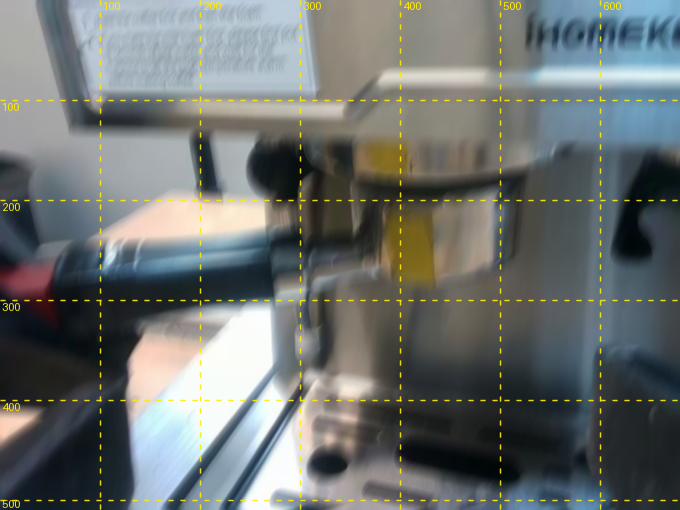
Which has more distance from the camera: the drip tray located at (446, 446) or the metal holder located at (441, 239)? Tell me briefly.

Looks like the drip tray.

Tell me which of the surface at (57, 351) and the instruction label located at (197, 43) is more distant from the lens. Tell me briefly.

It's the surface at (57, 351).

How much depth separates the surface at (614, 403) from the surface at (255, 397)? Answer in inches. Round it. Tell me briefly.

Just about 10 in.

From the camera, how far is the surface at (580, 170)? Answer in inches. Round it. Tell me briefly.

Depth: 10 in.

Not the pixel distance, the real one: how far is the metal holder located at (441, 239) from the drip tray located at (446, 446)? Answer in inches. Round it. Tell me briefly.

Approximately 5 in.

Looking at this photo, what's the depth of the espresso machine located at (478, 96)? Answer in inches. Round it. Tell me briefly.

6 in from the camera.

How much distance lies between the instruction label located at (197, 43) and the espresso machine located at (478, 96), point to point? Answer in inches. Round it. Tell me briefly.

~3 in

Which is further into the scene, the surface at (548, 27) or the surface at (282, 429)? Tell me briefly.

That's the surface at (282, 429).

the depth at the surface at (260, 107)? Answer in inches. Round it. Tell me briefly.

Depth: 7 in.

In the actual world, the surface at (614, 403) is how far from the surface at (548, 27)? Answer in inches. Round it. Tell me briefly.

3 in or so.

